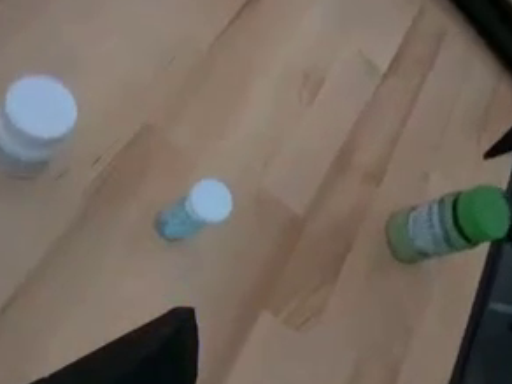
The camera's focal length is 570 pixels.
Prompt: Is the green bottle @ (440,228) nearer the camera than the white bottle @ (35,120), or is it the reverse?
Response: the white bottle

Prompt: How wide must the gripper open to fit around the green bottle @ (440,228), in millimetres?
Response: 45 millimetres

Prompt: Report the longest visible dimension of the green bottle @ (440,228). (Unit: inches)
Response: 4.2 inches

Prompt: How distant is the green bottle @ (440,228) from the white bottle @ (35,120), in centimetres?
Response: 29.8 centimetres

